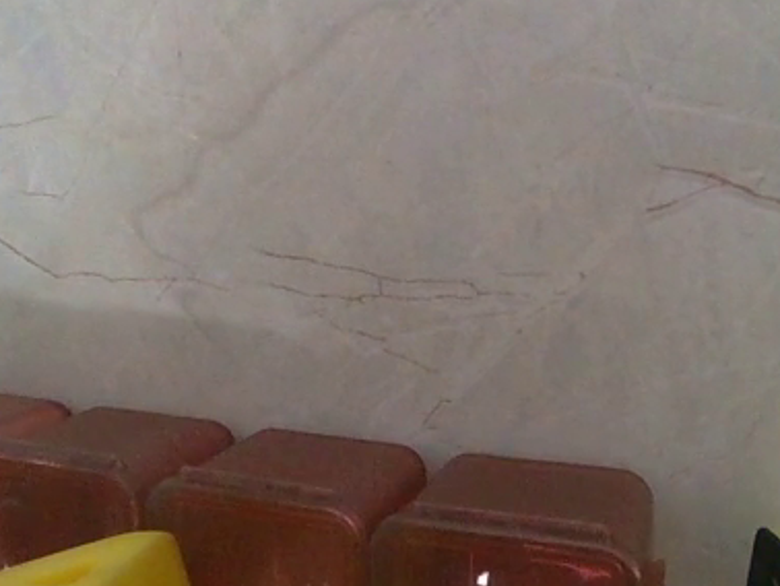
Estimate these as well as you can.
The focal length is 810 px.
Input: I want to know how far the cap at column 273, row 518 is from the camera. Give it in cm. Answer in a sentence.
Output: The photo places the cap at column 273, row 518 at a depth of 8.8 centimetres.
Input: In the tool frame, what's the up-or-down component of the offset to the cap at column 273, row 518 from the tool axis (cm)? Answer in a sentence.
Output: Viewed through the wrist-mounted camera, the cap at column 273, row 518 is displaced vertically from the gripper's boresight by 0.9 centimetres up.
Input: Compute the lateral displacement of the cap at column 273, row 518 from the center of the fingertips. Give it in cm. Answer in a sentence.
Output: I need to move sideways to line up with the cap at column 273, row 518, and the move is 2.1 centimetres to the left.
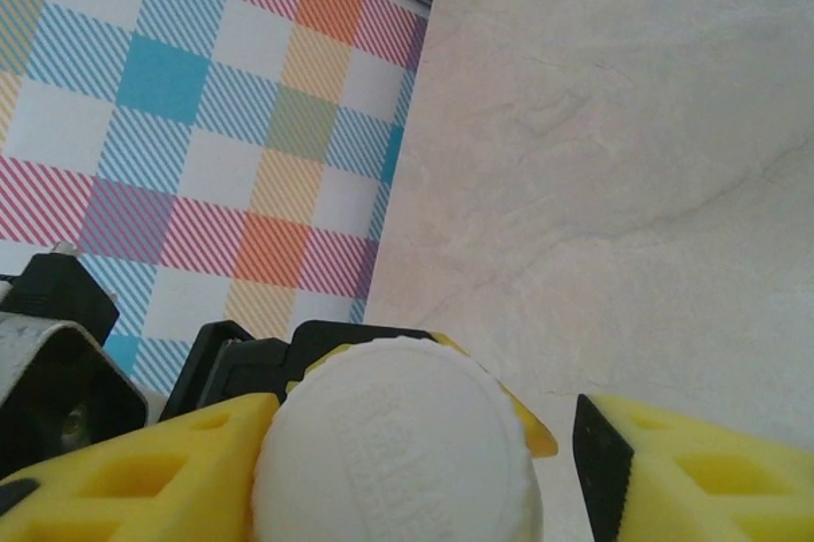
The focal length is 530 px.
Input: I want to know how far the white ribbed cap is from the camera. Give it in cm. Answer in a sentence.
Output: The photo places the white ribbed cap at a depth of 7.8 centimetres.
Input: Compute the lateral displacement of the white ribbed cap from the center of the fingertips. Give it in cm. Answer in a sentence.
Output: I need to move sideways to line up with the white ribbed cap, and the move is 0.5 centimetres to the left.
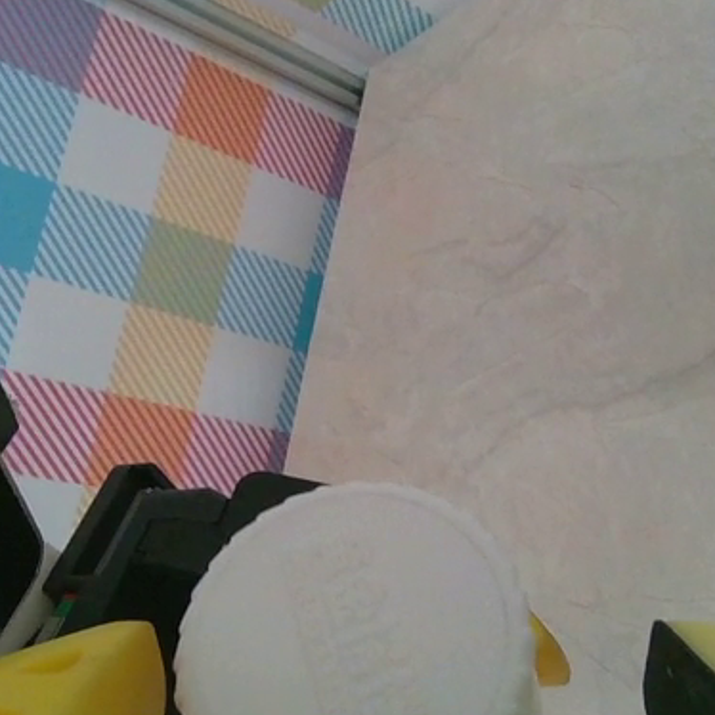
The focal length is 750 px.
Input: I want to know how far the white ribbed cap is from the camera. Give it in cm. Answer in a sentence.
Output: The photo places the white ribbed cap at a depth of 7.9 centimetres.
Input: Compute the lateral displacement of the white ribbed cap from the center of the fingertips. Give it in cm. Answer in a sentence.
Output: I need to move sideways to line up with the white ribbed cap, and the move is 0.5 centimetres to the left.
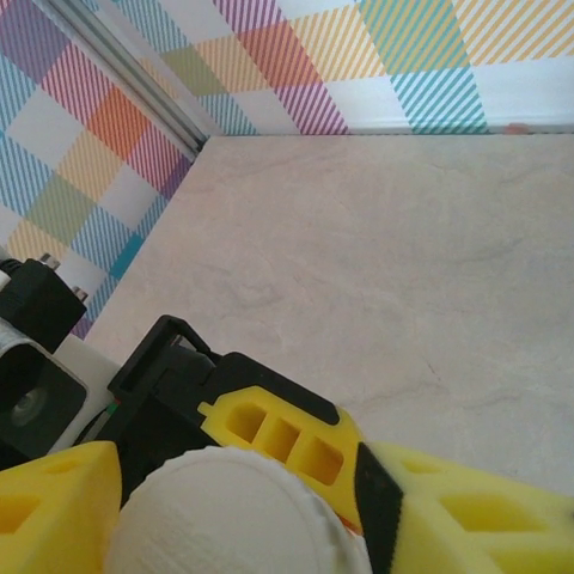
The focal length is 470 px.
Input: I want to know how far the white cap is from the camera. Give it in cm. Answer in a sentence.
Output: The photo places the white cap at a depth of 7.8 centimetres.
Input: Compute the lateral displacement of the white cap from the center of the fingertips. Give it in cm. Answer in a sentence.
Output: I need to move sideways to line up with the white cap, and the move is 0.3 centimetres to the left.
